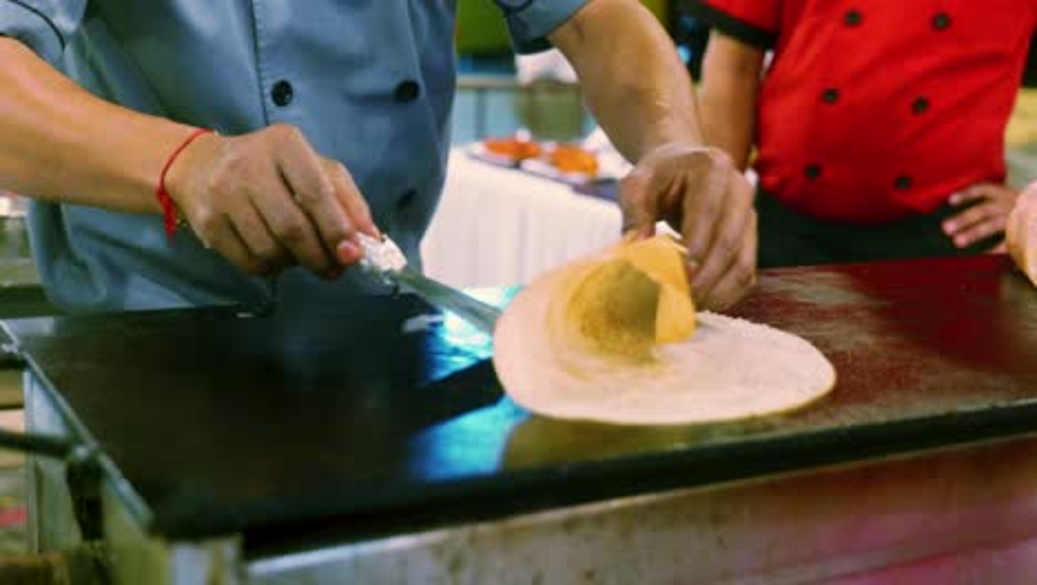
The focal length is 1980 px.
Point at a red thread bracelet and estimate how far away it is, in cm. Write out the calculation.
Pixel: (162, 185)
Endpoints: (167, 238), (196, 129)
Apparent size = √((196 - 167)² + (238 - 129)²) = 113 px
Physical size ≈ 8.1 cm
Distance = focal length × physical size / apparent size = 1980 × 8.1 / 113 = 141.9 cm
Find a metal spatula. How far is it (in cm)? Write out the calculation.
Pixel: (422, 284)
Endpoints: (360, 242), (495, 324)
Apparent size = √((495 - 360)² + (324 - 242)²) = 158 px
Physical size ≈ 11.7 cm
Distance = focal length × physical size / apparent size = 1980 × 11.7 / 158 = 146.6 cm
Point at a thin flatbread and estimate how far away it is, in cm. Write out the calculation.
Pixel: (650, 375)
Endpoints: (495, 344), (832, 384)
Apparent size = √((832 - 495)² + (384 - 344)²) = 339 px
Physical size ≈ 23.5 cm
Distance = focal length × physical size / apparent size = 1980 × 23.5 / 339 = 137.3 cm
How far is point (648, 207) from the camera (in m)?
1.58
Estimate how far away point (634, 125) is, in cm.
183.2
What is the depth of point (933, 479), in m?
1.33
